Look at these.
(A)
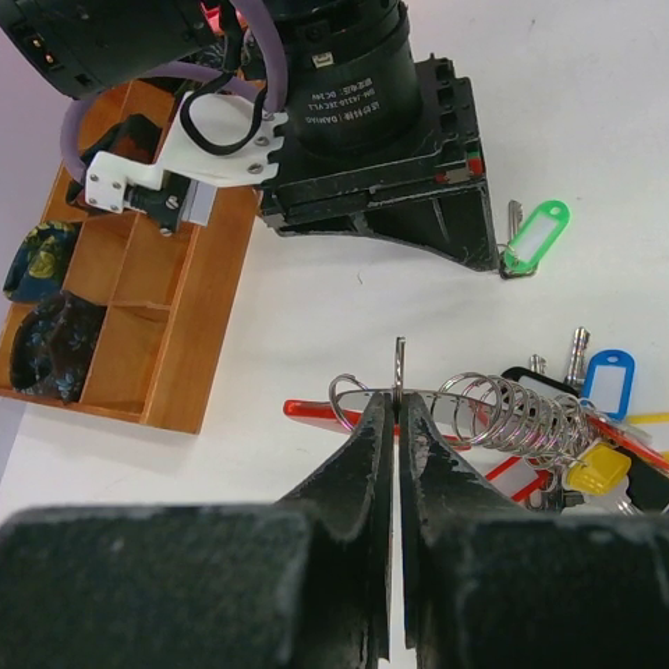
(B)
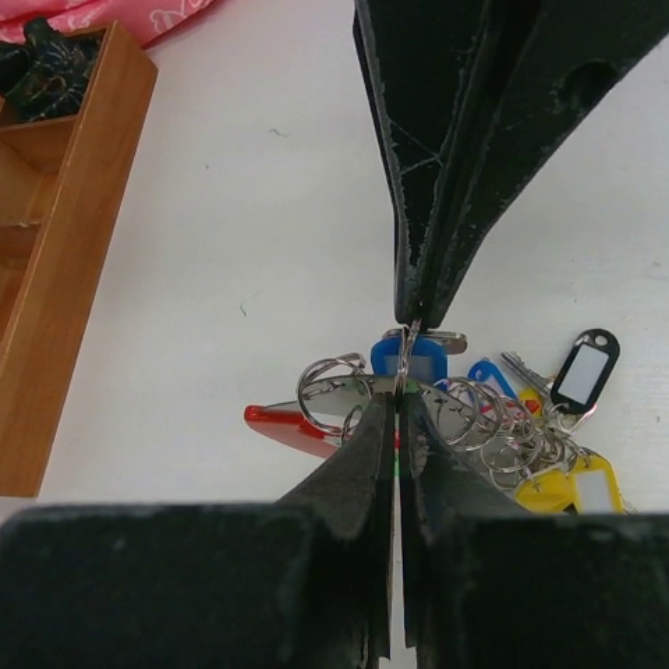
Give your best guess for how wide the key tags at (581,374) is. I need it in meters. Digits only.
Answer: 0.02
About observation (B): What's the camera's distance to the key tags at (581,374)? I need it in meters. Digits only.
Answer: 0.27
